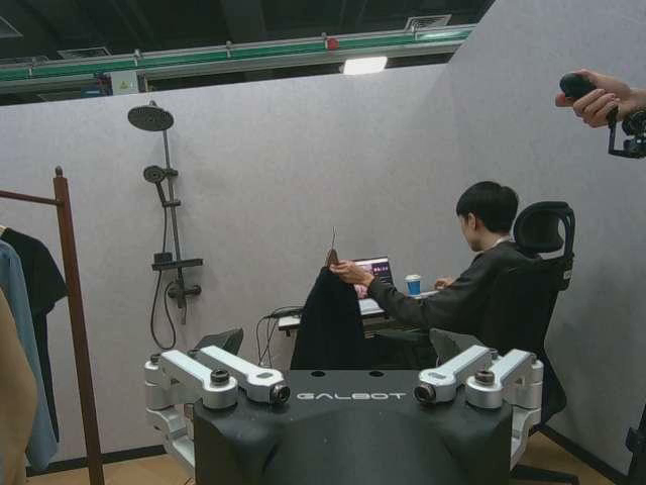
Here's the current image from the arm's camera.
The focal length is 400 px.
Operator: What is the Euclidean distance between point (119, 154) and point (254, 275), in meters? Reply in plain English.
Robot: Roughly 1.10 metres in a straight line.
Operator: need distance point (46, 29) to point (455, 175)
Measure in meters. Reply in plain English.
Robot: ~4.36 metres
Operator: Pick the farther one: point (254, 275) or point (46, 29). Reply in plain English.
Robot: Point (46, 29) is more distant.
